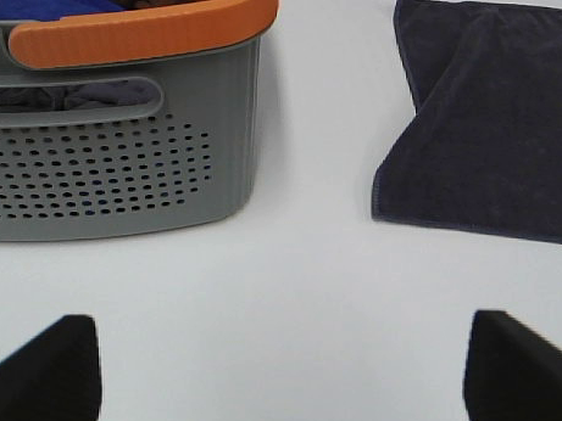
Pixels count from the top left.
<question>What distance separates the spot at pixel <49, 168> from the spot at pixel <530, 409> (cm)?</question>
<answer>around 33.6 cm</answer>
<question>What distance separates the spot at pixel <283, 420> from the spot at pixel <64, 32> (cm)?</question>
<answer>around 24.7 cm</answer>
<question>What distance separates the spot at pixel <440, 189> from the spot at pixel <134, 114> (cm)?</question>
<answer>around 26.0 cm</answer>
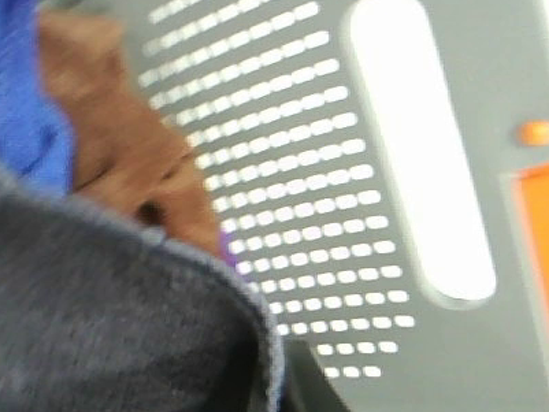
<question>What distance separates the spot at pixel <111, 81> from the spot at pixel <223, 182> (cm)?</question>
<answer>around 6.8 cm</answer>
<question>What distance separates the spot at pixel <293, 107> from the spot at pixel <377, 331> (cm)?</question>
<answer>around 9.7 cm</answer>
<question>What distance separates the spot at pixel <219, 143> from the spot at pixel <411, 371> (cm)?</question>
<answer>around 12.1 cm</answer>
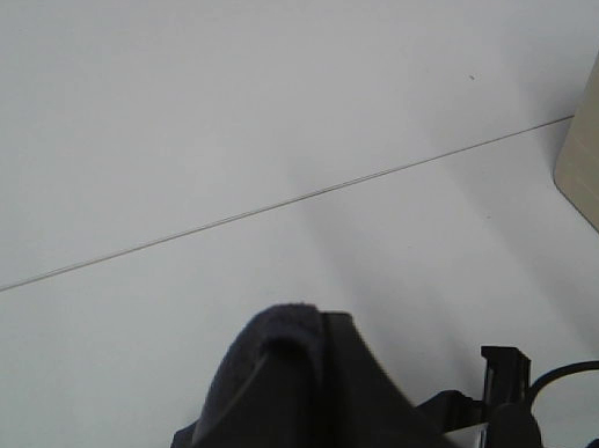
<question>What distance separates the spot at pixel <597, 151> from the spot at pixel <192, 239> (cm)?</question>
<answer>around 37.2 cm</answer>
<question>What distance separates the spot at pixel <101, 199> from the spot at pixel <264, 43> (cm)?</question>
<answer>around 28.5 cm</answer>
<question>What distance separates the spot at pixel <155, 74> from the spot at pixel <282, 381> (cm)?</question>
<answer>around 65.1 cm</answer>
